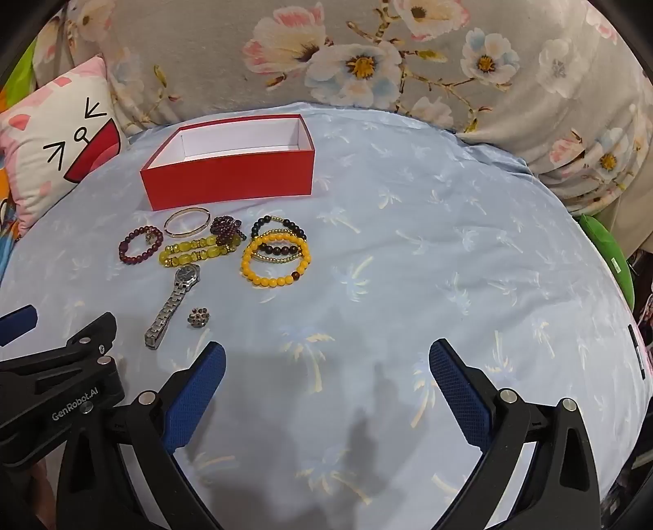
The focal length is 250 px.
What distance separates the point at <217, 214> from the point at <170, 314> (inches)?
Around 5.7 inches, point to point.
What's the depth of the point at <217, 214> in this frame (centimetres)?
Roughly 28.1 centimetres from the viewpoint.
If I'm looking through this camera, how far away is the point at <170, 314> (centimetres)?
That's 18.6 centimetres.
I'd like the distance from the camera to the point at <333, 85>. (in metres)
Around 0.471 metres.
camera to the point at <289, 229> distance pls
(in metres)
That's 0.276 metres.
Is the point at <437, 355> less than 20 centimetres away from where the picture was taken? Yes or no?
Yes
